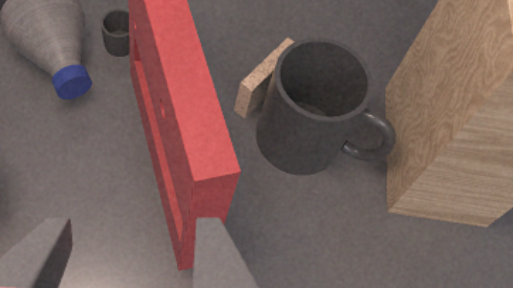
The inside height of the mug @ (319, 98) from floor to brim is 9 cm.
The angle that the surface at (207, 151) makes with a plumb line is 90°.
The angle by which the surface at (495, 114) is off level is 90°.
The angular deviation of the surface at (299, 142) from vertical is 0°.
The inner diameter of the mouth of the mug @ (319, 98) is 7 cm.
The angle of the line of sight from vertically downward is 29°.
